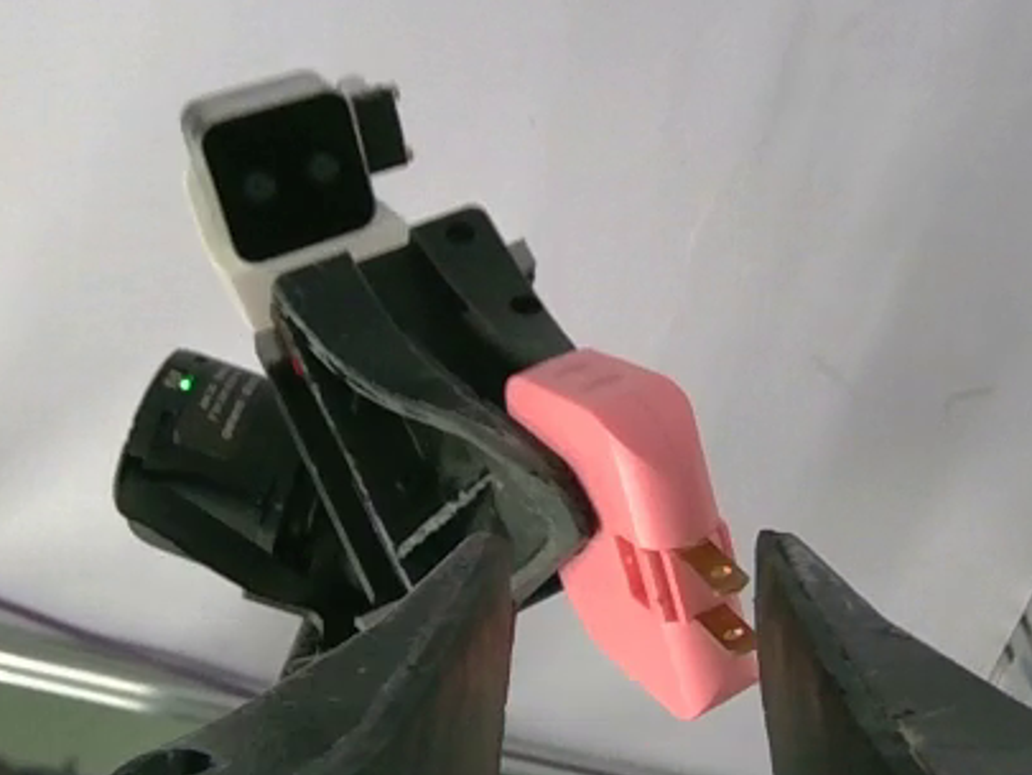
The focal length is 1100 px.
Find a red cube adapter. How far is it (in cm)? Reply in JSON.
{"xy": [656, 579], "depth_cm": 18.8}
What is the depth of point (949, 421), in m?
0.77
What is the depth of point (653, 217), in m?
0.71
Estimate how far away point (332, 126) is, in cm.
29.7
